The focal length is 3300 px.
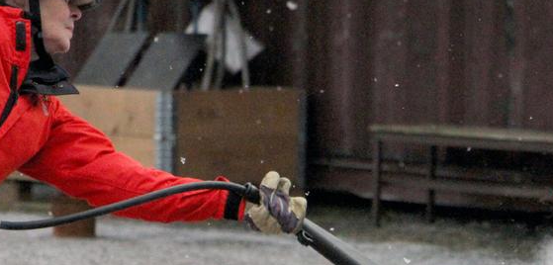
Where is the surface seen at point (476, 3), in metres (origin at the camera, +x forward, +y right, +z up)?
(23.23, 1.41, 0.91)

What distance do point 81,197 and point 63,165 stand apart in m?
0.27

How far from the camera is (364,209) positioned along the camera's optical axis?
25.0 meters

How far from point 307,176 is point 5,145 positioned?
15949 millimetres

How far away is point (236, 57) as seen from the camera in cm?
2493

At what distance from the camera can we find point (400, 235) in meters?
22.6

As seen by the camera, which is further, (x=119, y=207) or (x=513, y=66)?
(x=513, y=66)

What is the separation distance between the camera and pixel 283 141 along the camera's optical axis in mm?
24174

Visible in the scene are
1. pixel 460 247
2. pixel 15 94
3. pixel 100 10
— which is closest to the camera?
pixel 15 94

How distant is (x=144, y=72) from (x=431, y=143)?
280cm

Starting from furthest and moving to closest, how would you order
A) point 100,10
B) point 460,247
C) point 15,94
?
point 100,10, point 460,247, point 15,94

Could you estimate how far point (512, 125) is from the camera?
2304cm

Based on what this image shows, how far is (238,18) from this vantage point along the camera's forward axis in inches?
983

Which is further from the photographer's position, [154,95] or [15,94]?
[154,95]

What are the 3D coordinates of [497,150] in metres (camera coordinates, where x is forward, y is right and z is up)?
(23.07, 1.55, -0.13)

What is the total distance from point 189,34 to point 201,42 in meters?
0.16

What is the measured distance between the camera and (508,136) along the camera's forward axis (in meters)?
21.7

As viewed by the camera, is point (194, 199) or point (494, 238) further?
point (494, 238)

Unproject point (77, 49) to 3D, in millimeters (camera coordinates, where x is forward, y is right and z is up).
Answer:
(27121, -1635, 679)

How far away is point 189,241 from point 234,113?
1650 mm

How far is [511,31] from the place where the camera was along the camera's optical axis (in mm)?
22980

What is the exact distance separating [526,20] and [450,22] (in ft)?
2.71

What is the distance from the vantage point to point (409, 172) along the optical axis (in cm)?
2377
